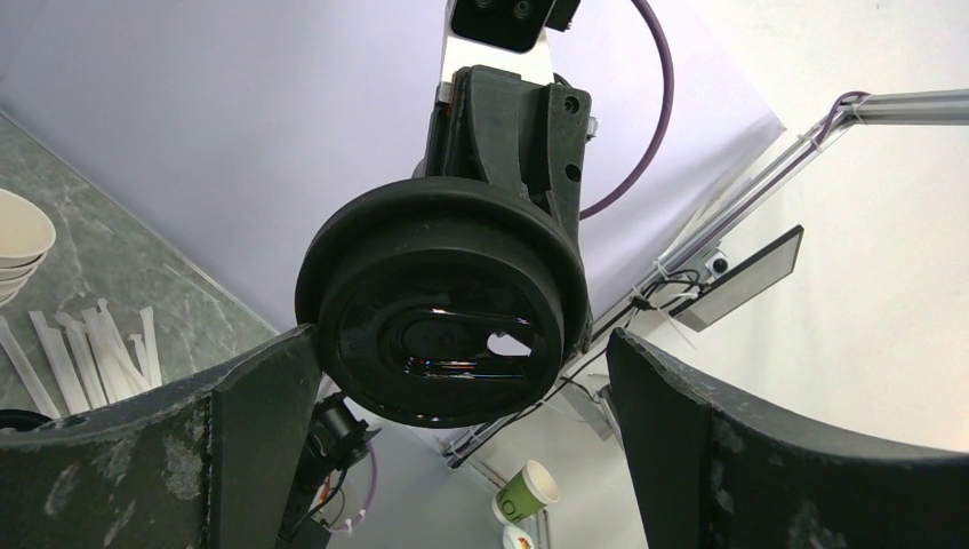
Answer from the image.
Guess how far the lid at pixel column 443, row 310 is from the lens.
about 13.0 cm
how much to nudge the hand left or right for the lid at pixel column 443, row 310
0.4 cm to the left
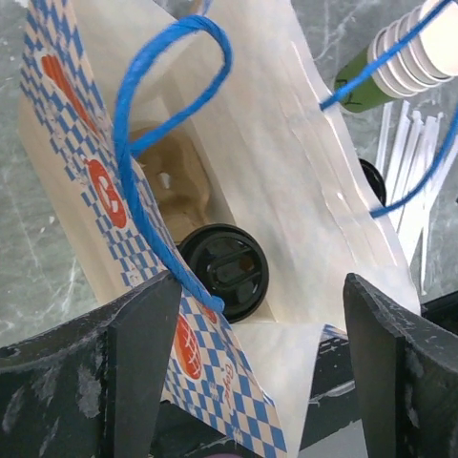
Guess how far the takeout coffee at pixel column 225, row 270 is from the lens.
about 35.4 cm
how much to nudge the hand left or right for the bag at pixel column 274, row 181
0.2 cm to the right
